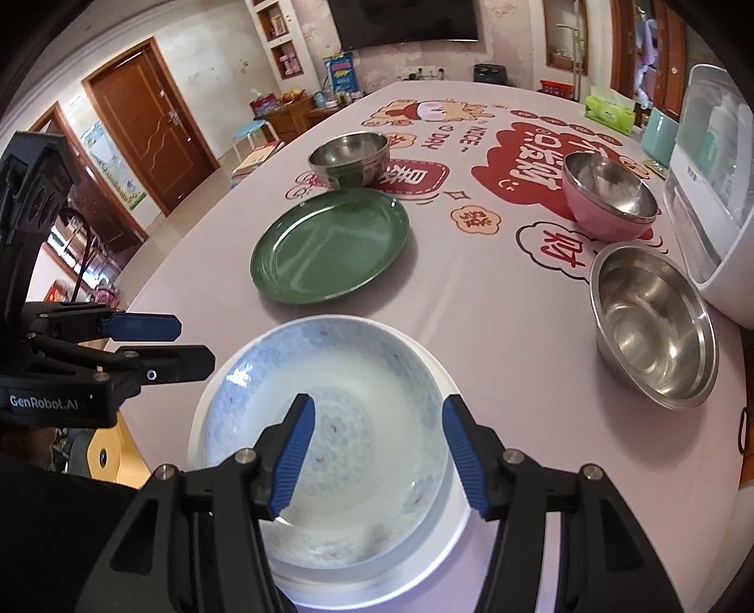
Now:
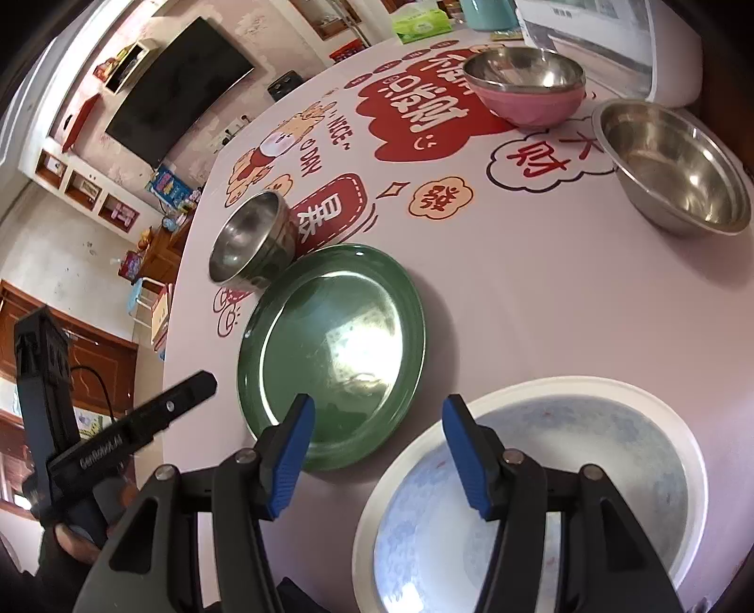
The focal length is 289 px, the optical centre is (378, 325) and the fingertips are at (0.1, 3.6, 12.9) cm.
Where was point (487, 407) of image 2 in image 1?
[376, 325]
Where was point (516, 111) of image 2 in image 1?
[576, 208]
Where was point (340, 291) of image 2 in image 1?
[368, 221]
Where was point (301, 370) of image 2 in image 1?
[310, 244]
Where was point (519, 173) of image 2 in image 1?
[539, 245]
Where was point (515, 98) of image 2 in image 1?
[579, 198]
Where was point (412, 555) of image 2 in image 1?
[261, 376]
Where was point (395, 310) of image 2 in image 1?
[381, 250]
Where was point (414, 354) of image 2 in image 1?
[363, 274]
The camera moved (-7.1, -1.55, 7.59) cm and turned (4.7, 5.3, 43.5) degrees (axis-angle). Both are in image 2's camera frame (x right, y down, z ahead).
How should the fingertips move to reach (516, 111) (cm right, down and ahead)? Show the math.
In image 1: (576, 208)
Lens distortion: too large to triangulate
Depth ≈ 17.9 cm
Right of the camera ≈ 12.1 cm
Down from the camera ≈ -18.7 cm
From the fingertips = (right, down, depth) − fingertips = (12.1, -18.7, 17.9) − (0.1, 3.6, 12.9) = (12.0, -22.3, 5.0) cm
If I closed now, would that point be between the fingertips? no
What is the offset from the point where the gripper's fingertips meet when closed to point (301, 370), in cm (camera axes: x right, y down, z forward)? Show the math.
In image 1: (310, 244)
Lens distortion: too large to triangulate
Depth ≈ 22.3 cm
Right of the camera ≈ -6.1 cm
Down from the camera ≈ 3.6 cm
From the fingertips = (right, down, depth) − fingertips = (-6.1, 3.6, 22.3) − (0.1, 3.6, 12.9) = (-6.2, 0.0, 9.4) cm
If I closed now, would that point be between the fingertips? no
